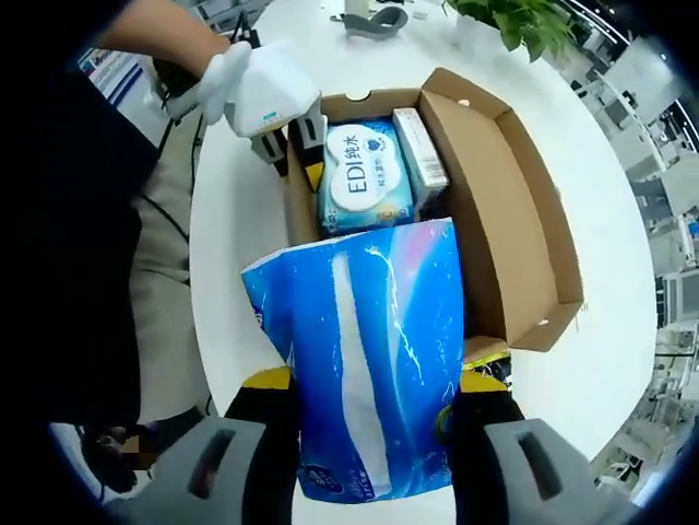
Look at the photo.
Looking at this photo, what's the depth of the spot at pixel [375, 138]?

Around 22.4 centimeters

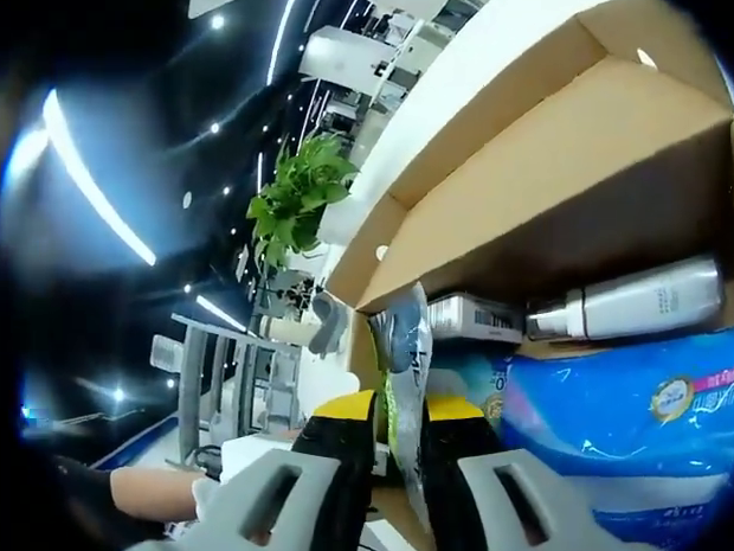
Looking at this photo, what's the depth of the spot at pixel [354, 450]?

Around 6.6 centimeters

